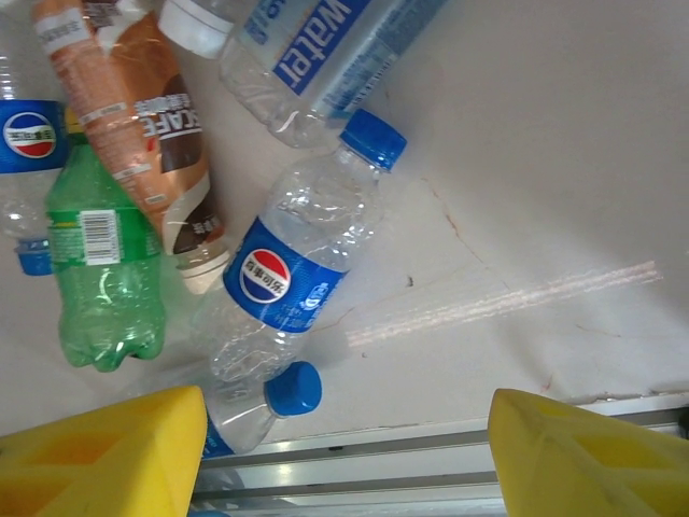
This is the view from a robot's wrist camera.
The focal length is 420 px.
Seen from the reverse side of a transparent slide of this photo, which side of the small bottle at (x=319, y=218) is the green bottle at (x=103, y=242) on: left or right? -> right
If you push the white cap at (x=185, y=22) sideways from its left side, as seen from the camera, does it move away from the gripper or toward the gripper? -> toward the gripper
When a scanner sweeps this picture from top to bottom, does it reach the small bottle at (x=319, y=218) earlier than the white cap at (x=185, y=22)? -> no
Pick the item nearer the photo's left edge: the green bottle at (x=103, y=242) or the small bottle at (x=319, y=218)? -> the green bottle
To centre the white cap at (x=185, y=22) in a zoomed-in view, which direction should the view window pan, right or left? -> left
